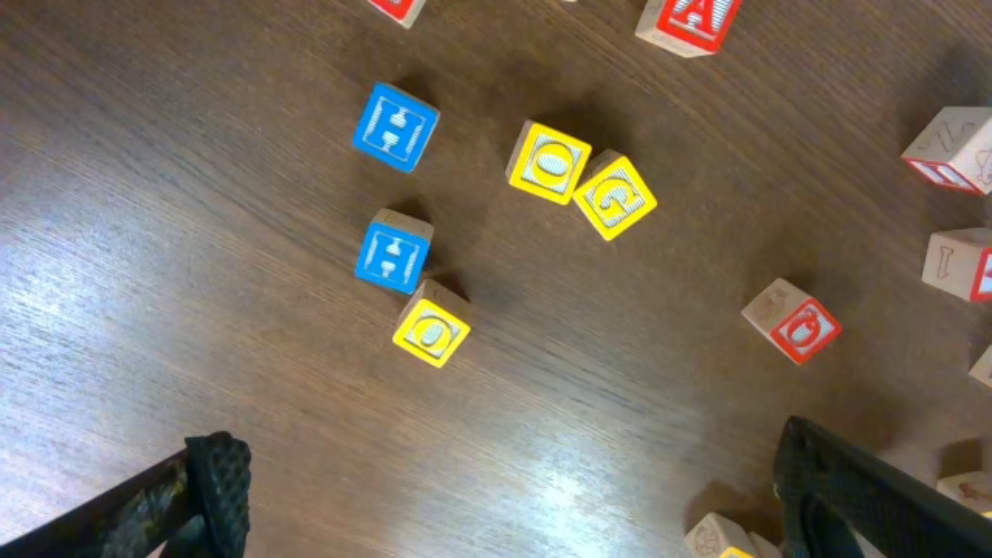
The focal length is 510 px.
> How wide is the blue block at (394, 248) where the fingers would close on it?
3.0 cm
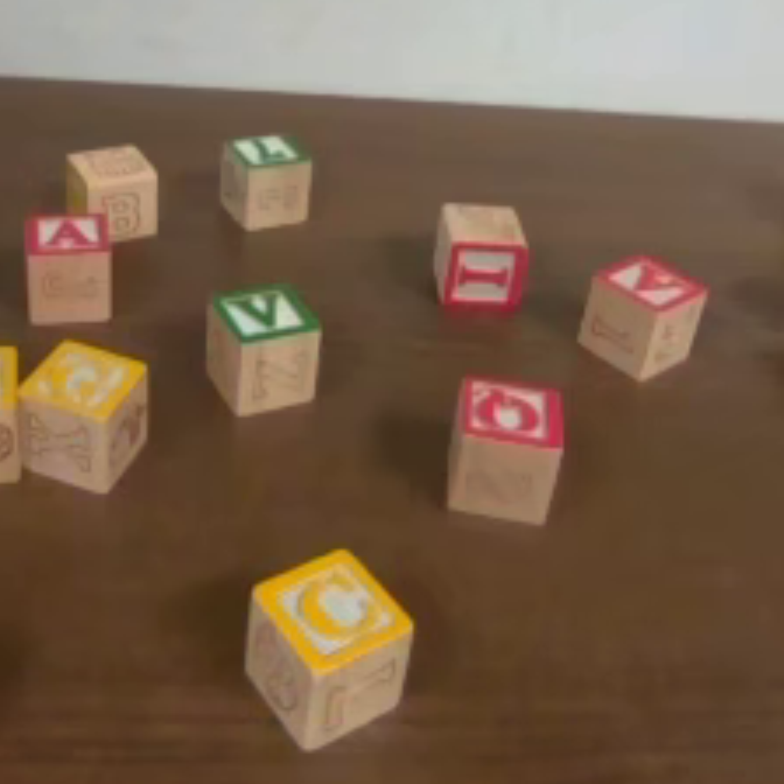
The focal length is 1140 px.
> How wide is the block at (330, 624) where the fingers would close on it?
4.3 cm
